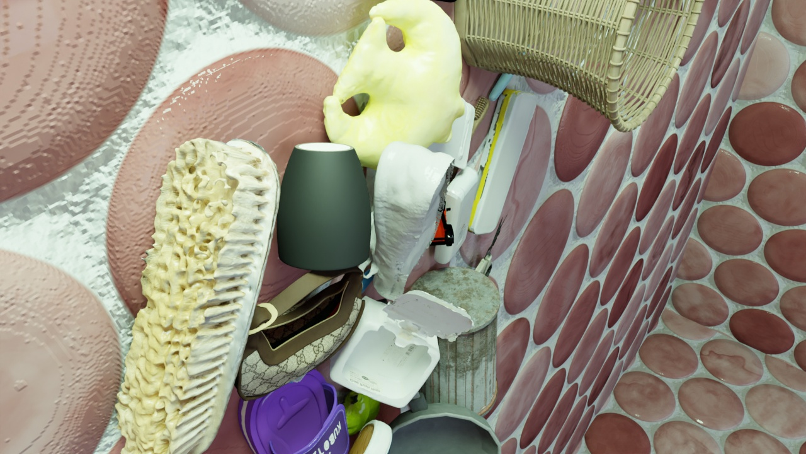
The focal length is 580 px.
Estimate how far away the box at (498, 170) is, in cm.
81.5
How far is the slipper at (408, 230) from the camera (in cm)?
60.2
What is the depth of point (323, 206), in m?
0.49
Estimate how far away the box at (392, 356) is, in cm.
64.9
